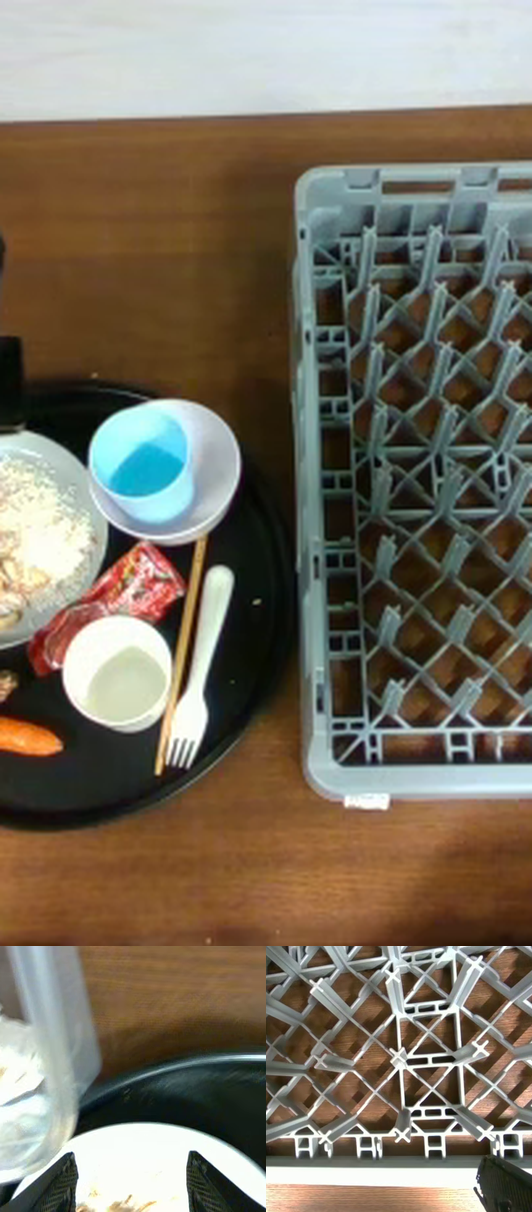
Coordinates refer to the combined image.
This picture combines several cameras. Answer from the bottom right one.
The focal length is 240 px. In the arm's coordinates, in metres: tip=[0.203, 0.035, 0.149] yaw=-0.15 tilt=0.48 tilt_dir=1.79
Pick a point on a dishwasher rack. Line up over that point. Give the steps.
Dishwasher rack: at (399, 1057)
Spot straight below the gripper: (395, 1115)
Error right in the image ≈ 0.009 m
Error up in the image ≈ 0.050 m
Image right, in the arm's axes = (cos(yaw), sin(yaw)) = (cos(-0.15), sin(-0.15)) = (0.989, -0.149)
Image up, in the arm's axes = (-sin(yaw), cos(yaw)) = (0.149, 0.989)
Move = error right * image right + error up * image up = 0.009 * (0.989, -0.149) + 0.050 * (0.149, 0.989) = (0.016, 0.048) m
Target = tip + move = (0.203, 0.035) + (0.016, 0.048) = (0.219, 0.083) m
Length of the move = sqrt(0.016^2 + 0.048^2) = 0.051 m
Lined up to begin with (within 0.02 m)? 0.051 >= 0.02, so no
